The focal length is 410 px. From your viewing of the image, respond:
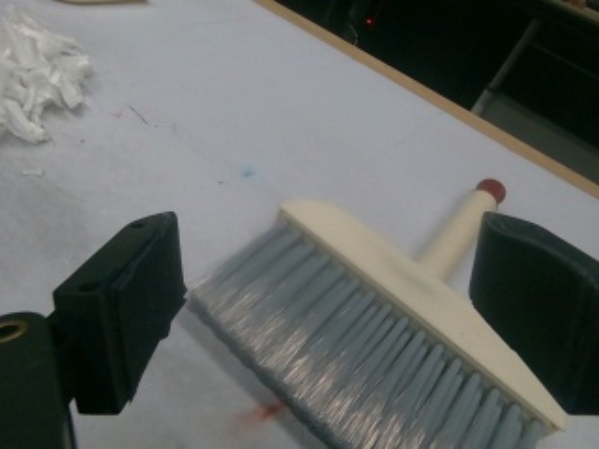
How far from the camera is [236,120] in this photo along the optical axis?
0.302 metres

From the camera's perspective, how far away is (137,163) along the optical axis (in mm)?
238

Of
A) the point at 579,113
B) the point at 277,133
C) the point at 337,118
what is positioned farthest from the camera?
the point at 579,113

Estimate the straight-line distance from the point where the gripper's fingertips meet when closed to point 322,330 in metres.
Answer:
0.086

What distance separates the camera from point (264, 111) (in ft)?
1.068

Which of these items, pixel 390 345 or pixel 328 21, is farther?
pixel 328 21

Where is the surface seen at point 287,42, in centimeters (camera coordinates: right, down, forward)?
(-1.4, -20.2, 44.9)

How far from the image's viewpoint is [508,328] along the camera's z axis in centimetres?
8.8

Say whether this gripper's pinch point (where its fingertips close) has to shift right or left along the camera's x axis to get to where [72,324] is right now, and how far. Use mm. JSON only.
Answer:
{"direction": "left", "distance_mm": 45}

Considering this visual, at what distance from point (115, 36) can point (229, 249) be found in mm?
246

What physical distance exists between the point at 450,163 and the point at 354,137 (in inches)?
3.56

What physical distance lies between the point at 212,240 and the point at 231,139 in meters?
0.097

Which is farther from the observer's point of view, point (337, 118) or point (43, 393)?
point (337, 118)

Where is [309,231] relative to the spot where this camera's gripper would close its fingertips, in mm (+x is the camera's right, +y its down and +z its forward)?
(-2, -5, 112)

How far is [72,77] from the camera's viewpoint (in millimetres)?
269

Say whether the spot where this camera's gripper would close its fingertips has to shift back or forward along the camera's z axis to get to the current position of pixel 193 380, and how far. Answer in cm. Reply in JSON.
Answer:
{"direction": "forward", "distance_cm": 4.9}

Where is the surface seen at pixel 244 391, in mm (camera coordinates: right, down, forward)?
(-23, 68, 164)

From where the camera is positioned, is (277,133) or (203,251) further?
(277,133)

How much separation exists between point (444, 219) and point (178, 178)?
0.186 m

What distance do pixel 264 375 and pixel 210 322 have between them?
3.3cm

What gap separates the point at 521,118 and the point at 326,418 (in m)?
1.666

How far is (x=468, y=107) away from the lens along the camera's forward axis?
1.630 metres

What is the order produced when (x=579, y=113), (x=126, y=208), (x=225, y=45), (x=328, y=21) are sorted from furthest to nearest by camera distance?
(x=328, y=21), (x=579, y=113), (x=225, y=45), (x=126, y=208)

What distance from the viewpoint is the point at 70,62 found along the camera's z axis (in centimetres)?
27.8

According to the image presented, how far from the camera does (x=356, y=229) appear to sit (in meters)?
0.235

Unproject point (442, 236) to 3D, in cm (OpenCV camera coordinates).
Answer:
(9.6, 0.8, 27.2)

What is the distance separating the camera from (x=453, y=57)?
1.604 m
